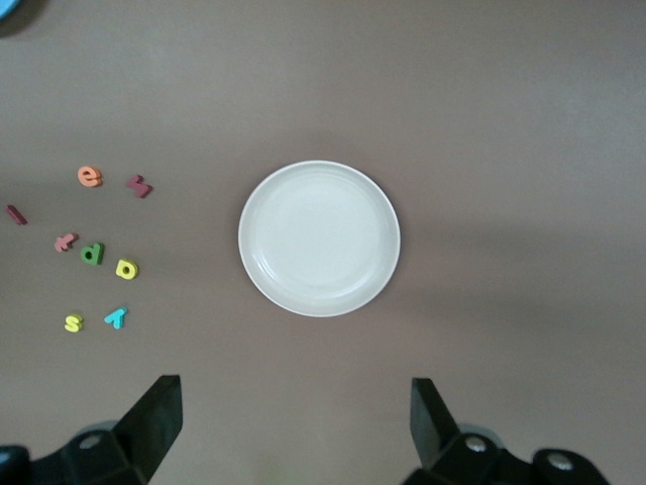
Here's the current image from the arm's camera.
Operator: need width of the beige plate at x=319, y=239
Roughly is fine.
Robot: about 0.20 metres
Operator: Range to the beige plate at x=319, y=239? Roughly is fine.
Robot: about 0.50 metres
